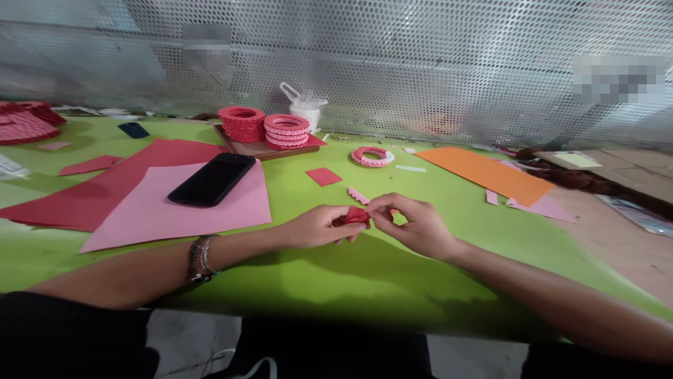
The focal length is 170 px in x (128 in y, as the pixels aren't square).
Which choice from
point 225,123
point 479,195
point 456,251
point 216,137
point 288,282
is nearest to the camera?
point 456,251

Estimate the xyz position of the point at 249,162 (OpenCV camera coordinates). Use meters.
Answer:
(-0.174, -0.074, 0.353)

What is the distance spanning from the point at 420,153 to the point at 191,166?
0.60 meters

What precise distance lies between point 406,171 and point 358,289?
357 millimetres

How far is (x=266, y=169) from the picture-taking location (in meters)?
0.39

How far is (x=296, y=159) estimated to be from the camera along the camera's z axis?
0.44m

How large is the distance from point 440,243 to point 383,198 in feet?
0.26

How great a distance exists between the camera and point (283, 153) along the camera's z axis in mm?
443

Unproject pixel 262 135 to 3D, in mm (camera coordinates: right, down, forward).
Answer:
(-193, -196, 466)

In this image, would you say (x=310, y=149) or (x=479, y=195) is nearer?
(x=479, y=195)

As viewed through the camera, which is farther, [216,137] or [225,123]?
[216,137]

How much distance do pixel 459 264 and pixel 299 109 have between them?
577 mm

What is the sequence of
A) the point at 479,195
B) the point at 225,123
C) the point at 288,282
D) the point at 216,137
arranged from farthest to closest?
the point at 216,137, the point at 225,123, the point at 479,195, the point at 288,282

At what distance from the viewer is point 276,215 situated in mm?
271

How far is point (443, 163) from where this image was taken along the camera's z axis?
495 mm

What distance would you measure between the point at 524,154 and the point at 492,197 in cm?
40.2

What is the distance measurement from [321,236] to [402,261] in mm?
115

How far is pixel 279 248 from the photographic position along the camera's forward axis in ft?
0.59

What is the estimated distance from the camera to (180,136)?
455 mm

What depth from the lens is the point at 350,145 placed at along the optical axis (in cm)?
55.7

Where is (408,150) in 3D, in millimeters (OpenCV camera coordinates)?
(257, -170, 554)

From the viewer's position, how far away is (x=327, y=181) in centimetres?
36.8
